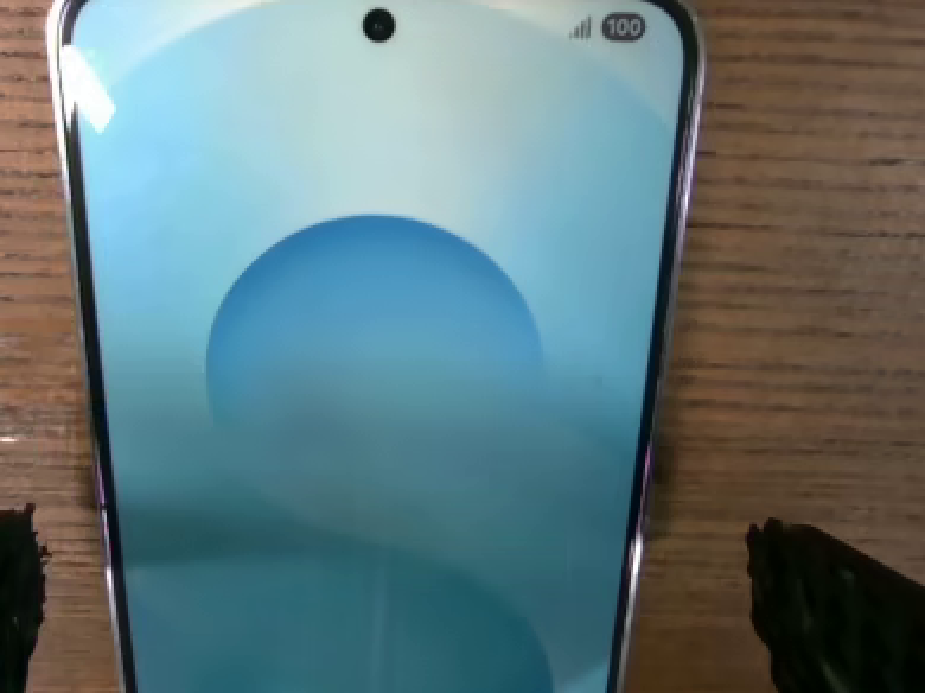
Q1. how far till the fingertips are even with the phone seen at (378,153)
Use cm. Tell me briefly.
A1. Looks like 1.3 centimetres.

Q2. Say the move that gets the fingers lined up with the phone. Use cm. Answer in a sentence.
A2. Shift it 0.3 centimetres left and 4.8 centimetres up.

